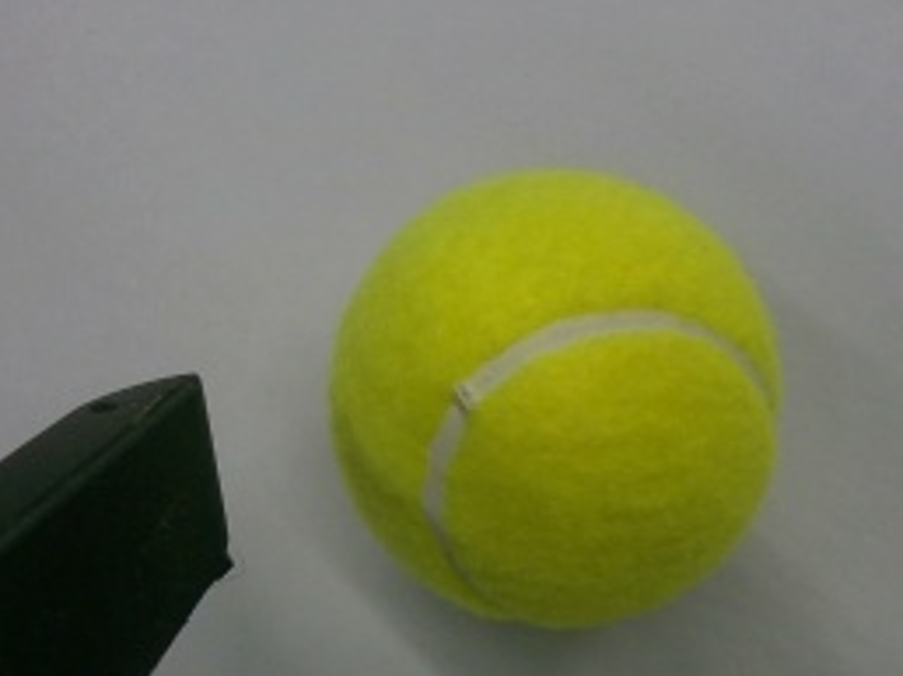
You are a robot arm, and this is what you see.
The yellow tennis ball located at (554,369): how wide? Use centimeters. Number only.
5.7
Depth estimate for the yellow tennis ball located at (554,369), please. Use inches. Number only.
3.4
